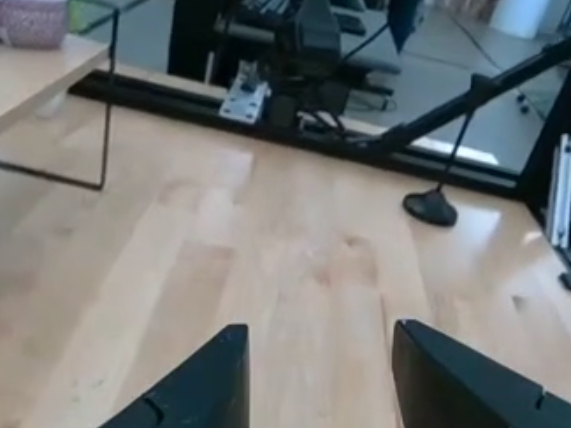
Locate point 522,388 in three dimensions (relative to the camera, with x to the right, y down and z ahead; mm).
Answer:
(32, 23, 76)

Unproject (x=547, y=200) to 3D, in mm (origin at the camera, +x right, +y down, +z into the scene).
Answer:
(360, -17, 796)

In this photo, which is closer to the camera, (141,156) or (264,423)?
(264,423)

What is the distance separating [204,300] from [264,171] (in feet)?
0.912

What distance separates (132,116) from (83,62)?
311mm

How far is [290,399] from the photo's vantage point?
39.0cm

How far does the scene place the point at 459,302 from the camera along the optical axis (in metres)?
0.549

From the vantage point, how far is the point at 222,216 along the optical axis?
1.915 feet

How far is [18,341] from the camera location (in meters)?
0.376

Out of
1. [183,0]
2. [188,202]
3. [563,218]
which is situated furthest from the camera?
[183,0]

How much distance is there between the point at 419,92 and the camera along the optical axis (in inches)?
148.17

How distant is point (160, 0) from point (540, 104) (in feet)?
14.722

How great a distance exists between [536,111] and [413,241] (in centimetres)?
465.5

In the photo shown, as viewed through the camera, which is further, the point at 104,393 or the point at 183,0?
the point at 183,0

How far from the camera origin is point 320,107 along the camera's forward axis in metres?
0.857

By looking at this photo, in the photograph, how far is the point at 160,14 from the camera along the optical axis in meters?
1.151

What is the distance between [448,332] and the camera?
0.501 meters

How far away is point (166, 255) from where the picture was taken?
50.2 centimetres

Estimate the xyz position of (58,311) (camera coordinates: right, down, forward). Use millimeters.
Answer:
(-168, 72, 410)

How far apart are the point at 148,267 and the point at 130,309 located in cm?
5.7

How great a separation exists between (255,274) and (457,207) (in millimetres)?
350

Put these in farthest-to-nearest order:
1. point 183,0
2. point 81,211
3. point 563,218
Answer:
point 183,0
point 563,218
point 81,211

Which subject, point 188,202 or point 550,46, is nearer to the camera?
point 188,202
